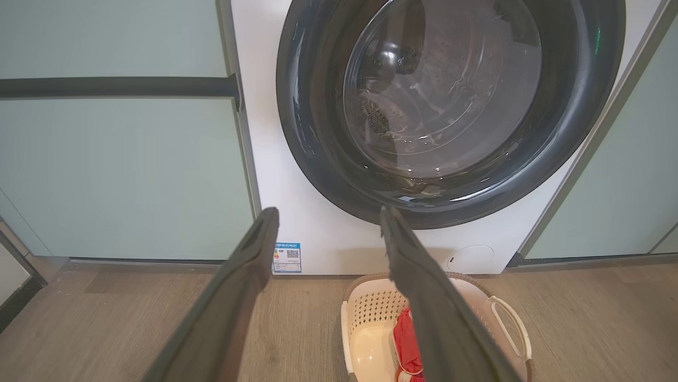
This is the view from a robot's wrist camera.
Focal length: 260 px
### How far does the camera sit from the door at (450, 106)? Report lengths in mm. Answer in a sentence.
The door at (450, 106) sits 443 mm from the camera.

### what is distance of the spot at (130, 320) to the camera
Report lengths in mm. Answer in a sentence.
The picture puts the spot at (130, 320) at a depth of 617 mm.

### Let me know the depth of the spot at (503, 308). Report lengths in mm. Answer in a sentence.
The distance between the lens and the spot at (503, 308) is 467 mm.

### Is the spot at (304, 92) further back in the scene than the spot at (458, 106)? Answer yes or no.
No.

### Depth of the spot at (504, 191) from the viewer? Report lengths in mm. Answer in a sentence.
The camera is separated from the spot at (504, 191) by 471 mm.

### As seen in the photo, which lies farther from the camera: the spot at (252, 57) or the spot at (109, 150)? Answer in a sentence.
Comparing how far the spot at (252, 57) and the spot at (109, 150) are from the camera, the farther is the spot at (109, 150).

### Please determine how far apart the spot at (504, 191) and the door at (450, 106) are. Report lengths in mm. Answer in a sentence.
Measured point to point, the spot at (504, 191) and the door at (450, 106) are 184 mm apart.

